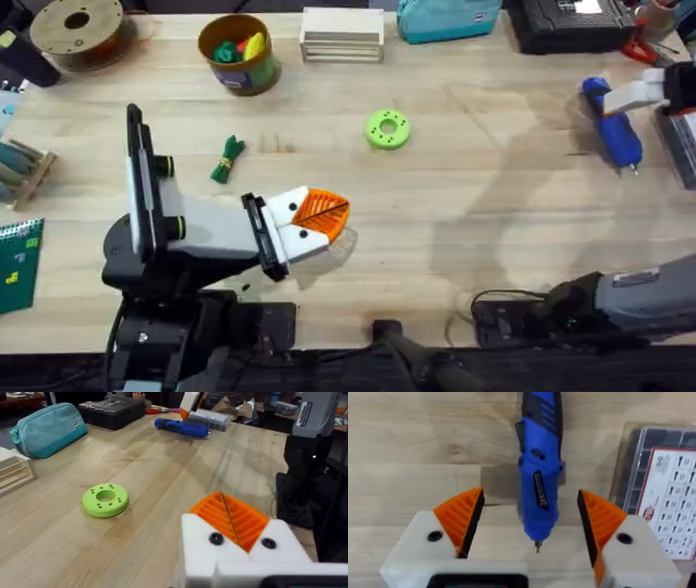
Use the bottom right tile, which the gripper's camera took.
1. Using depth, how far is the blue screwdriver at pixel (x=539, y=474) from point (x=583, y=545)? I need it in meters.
0.149 m.
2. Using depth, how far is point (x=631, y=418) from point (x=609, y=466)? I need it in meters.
0.067 m.
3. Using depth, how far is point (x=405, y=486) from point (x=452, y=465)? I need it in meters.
0.072 m.
